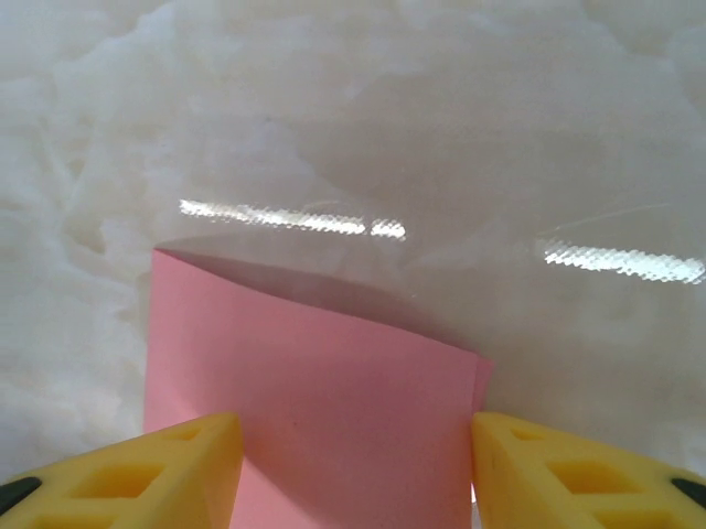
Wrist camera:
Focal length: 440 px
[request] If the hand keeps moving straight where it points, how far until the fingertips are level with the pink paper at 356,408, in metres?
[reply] 0.009
